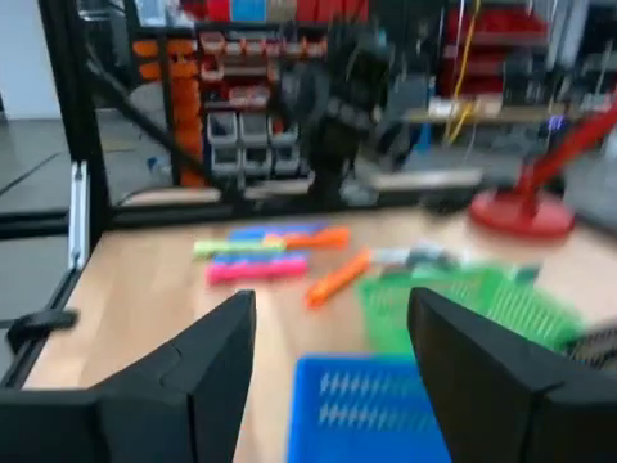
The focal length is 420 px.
whats closer to the camera pixel (486, 260) or pixel (256, 36) Answer: Pixel (486, 260).
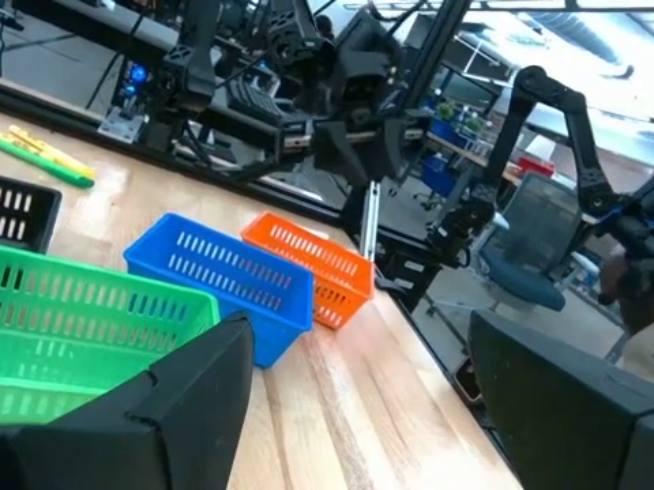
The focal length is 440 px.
whats closer to the camera pixel (596, 330) or pixel (229, 226) Answer: Pixel (229, 226).
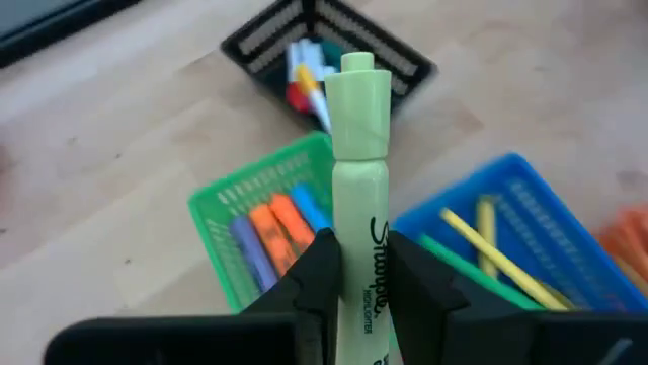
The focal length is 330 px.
whats closer to the camera pixel (31, 212) or pixel (576, 298) Answer: Pixel (576, 298).
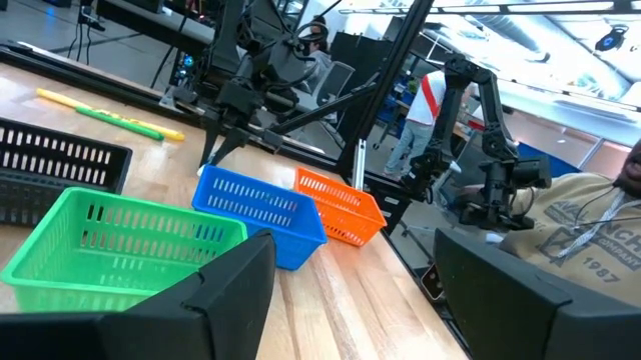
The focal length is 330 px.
whats closer to the camera pixel (299, 183) or pixel (283, 176) Answer: Pixel (299, 183).
